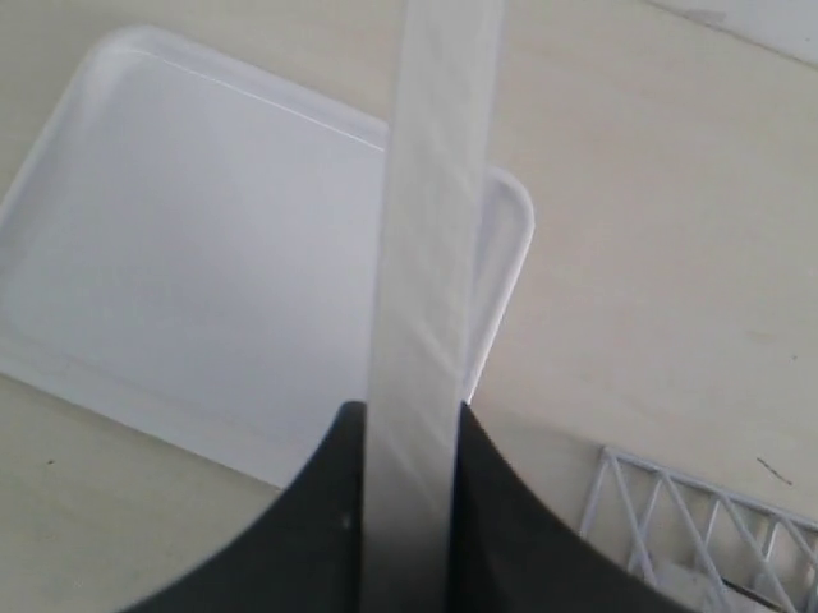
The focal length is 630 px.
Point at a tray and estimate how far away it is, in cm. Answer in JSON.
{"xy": [192, 257], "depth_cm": 33.3}
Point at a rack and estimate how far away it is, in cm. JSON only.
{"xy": [690, 522], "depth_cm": 32.3}
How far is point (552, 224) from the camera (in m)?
0.35
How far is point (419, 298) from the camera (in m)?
0.07
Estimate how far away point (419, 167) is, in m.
0.07
